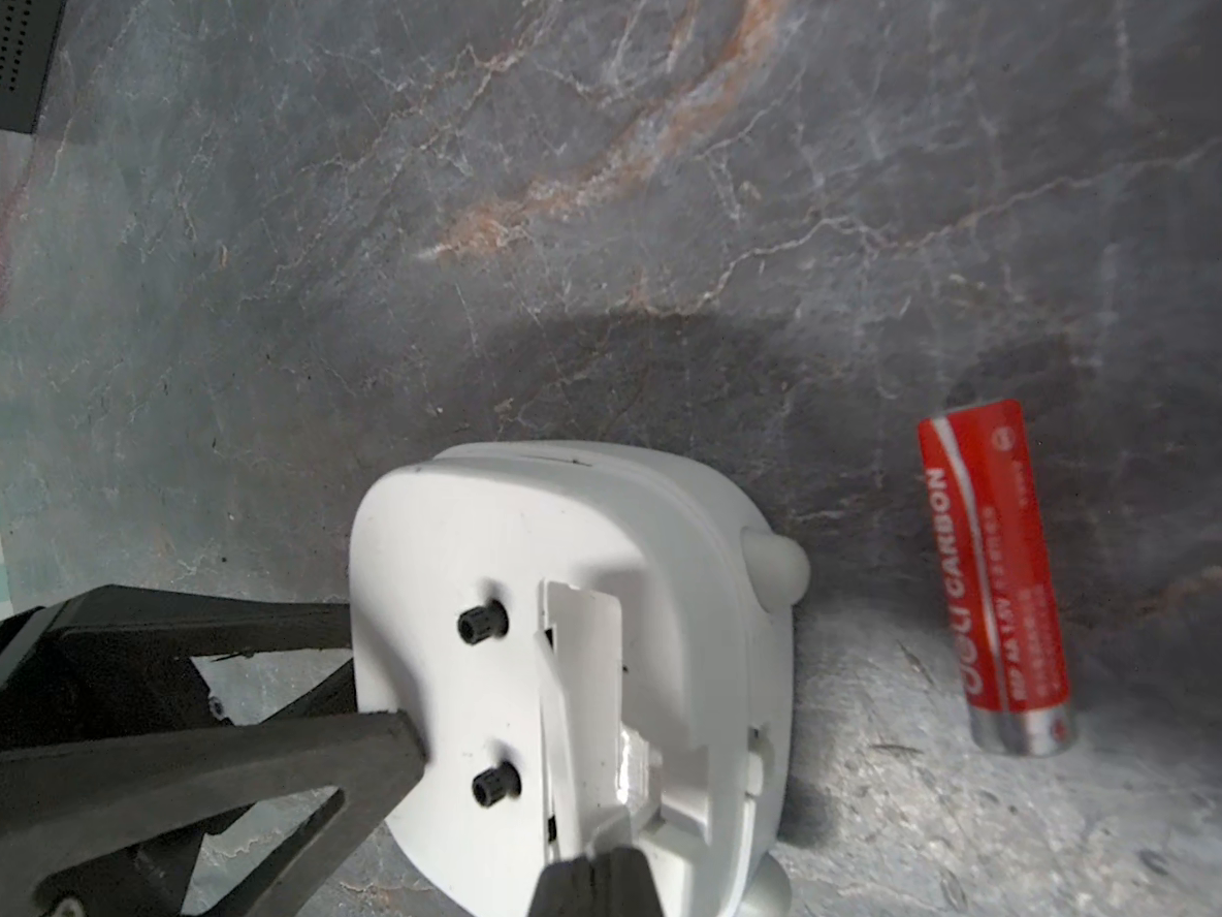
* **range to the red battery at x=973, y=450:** 10 cm
